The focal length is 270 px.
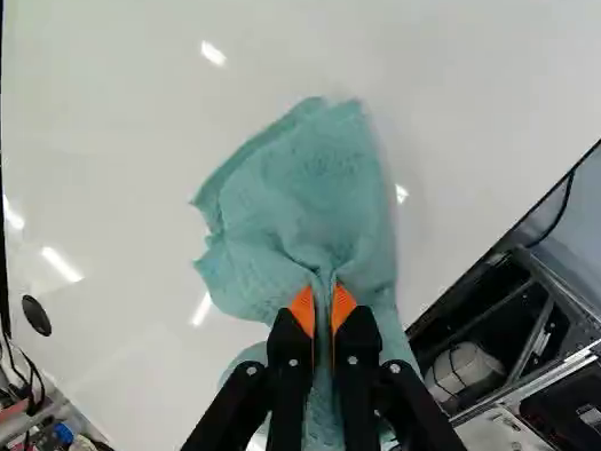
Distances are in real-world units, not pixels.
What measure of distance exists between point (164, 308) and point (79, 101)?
255 millimetres

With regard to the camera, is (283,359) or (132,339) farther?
(132,339)

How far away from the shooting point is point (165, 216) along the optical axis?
317 millimetres

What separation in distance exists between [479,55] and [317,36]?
10.9 centimetres

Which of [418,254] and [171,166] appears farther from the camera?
[171,166]

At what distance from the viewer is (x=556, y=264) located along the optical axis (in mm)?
774

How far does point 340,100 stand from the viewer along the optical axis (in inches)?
8.29

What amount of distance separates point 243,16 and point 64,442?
1117mm

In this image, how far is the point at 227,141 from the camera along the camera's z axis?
260mm

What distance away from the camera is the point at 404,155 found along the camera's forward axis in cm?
19.9

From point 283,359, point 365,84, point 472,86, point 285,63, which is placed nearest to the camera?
point 283,359

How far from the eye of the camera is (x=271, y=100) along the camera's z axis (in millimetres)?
233

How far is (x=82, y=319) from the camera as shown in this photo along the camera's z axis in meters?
0.458

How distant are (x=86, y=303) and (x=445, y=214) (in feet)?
1.704

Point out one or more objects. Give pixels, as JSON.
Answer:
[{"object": "towel", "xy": [300, 200]}]

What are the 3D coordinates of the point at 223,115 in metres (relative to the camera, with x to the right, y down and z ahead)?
(-0.066, -0.096, 0.256)

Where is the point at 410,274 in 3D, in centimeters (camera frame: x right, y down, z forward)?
(9.0, 4.0, 21.6)

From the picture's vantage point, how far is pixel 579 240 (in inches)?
29.14
